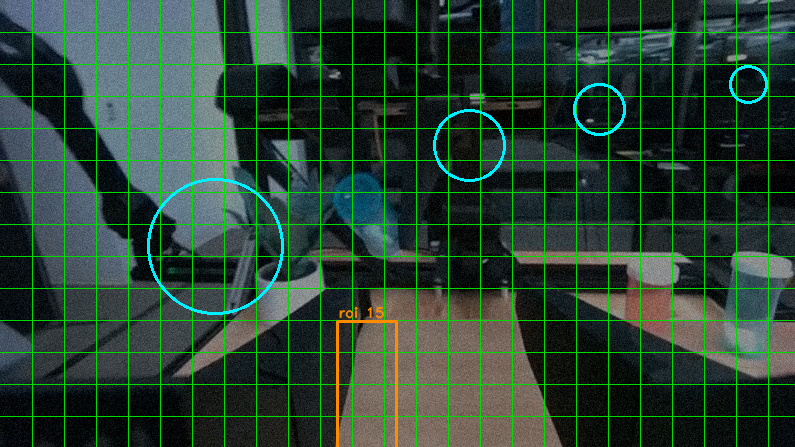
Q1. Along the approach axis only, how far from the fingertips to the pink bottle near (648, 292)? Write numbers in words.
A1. eleven centimetres

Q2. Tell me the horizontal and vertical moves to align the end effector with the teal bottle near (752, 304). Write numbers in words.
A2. right by twenty centimetres / down by eight centimetres

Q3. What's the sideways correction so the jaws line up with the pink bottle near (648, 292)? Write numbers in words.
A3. right by thirteen centimetres

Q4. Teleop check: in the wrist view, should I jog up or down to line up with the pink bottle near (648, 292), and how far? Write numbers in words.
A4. down by seven centimetres

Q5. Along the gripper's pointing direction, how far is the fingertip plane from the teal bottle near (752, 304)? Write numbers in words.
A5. eleven centimetres

